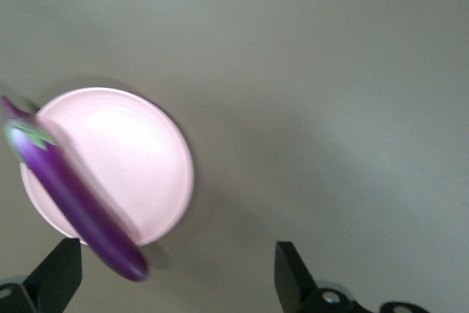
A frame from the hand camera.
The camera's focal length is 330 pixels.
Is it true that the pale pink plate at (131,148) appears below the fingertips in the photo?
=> no
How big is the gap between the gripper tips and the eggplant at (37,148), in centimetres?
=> 23.7 cm
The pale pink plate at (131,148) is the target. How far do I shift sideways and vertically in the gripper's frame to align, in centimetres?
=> left 7.0 cm / up 2.6 cm
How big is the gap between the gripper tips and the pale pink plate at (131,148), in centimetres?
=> 24.0 cm
